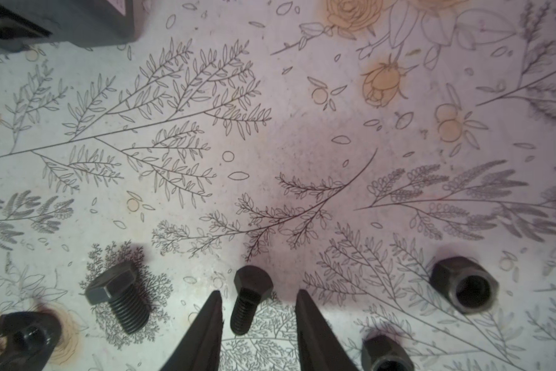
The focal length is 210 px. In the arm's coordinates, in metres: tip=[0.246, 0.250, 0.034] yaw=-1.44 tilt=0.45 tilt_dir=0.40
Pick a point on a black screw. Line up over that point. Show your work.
Black screw: at (113, 289)
Where the gripper would land: (258, 296)
Offset right in the image ≈ -0.073 m
Offset up in the image ≈ 0.000 m
Image right, in the arm's axes = (cos(yaw), sin(yaw)) = (cos(-1.44), sin(-1.44)) = (0.130, -0.991)
Image up, in the arm's axes = (-sin(yaw), cos(yaw)) = (0.991, 0.130)
Move = offset right · image right + offset up · image up = -0.073 · (0.130, -0.991) + 0.000 · (0.991, 0.130) = (-0.009, 0.072) m
Goal = tip + move = (0.246, 0.250) + (-0.009, 0.072) = (0.237, 0.322) m
Length of the move = √((-0.009)² + 0.072²) = 0.073 m
Lined up before moving (within 0.02 m)? 0.073 ≥ 0.02, so no
